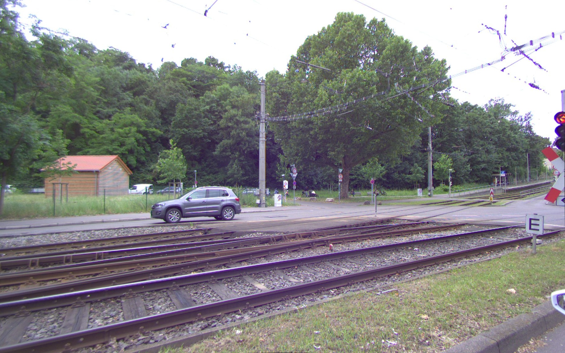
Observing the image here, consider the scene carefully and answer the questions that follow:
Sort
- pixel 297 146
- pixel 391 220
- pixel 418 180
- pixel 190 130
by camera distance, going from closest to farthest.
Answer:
pixel 391 220 → pixel 297 146 → pixel 190 130 → pixel 418 180

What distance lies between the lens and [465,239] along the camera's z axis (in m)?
9.06

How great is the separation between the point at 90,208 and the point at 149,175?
32312 millimetres

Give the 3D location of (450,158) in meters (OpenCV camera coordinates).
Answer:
(33.22, -3.92, 57.94)

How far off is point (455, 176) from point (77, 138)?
6988 centimetres

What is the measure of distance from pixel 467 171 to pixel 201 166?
2195 inches

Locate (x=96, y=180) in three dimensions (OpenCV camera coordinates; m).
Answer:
(-19.63, 0.23, 30.30)

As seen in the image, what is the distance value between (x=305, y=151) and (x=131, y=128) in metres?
29.7

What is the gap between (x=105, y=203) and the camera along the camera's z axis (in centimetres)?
2000

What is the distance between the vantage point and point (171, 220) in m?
13.5

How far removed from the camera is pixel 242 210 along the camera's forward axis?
14968 mm

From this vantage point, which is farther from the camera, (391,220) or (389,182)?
(389,182)

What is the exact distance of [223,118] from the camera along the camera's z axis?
175ft

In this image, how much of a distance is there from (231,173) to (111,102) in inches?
1142

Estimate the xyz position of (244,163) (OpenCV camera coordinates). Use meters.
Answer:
(-7.28, -2.54, 52.09)

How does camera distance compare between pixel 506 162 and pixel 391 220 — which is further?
pixel 506 162

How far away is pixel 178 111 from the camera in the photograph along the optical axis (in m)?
52.1

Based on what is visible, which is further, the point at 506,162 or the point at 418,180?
the point at 506,162

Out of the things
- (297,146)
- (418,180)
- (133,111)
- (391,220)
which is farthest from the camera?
(418,180)

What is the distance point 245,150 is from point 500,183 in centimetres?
5780

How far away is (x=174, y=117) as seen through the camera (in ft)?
193

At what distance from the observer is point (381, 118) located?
3332 cm

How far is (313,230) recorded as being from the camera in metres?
10.4
